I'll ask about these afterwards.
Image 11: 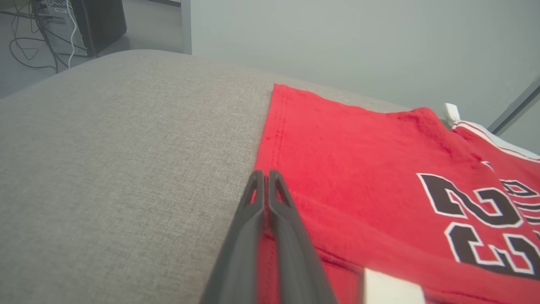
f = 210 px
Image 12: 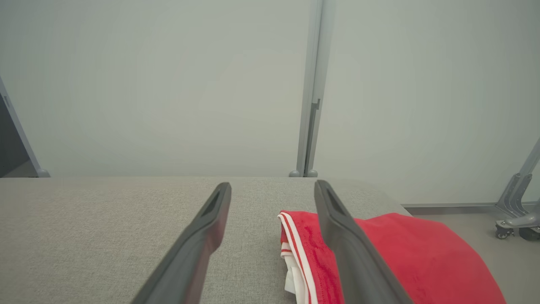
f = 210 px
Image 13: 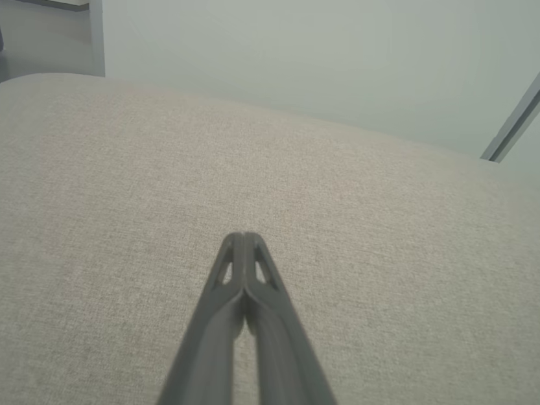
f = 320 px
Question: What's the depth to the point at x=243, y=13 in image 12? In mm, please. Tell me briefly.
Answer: Roughly 549 mm from the viewpoint.

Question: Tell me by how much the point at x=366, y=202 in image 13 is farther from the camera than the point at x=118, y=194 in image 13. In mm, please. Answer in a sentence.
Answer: The point at x=366, y=202 in image 13 is 63 mm farther back.

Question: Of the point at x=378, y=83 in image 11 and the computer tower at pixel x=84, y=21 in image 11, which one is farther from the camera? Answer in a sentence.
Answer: The computer tower at pixel x=84, y=21 in image 11 is the farther one.

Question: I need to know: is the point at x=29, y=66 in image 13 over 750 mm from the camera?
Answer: yep

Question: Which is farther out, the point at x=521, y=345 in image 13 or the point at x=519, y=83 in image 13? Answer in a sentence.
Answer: That would be the point at x=519, y=83 in image 13.

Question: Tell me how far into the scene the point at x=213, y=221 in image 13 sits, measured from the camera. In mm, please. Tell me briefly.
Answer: 238 mm from the camera.

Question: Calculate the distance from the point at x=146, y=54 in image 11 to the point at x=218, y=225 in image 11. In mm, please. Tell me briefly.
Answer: Looks like 306 mm.

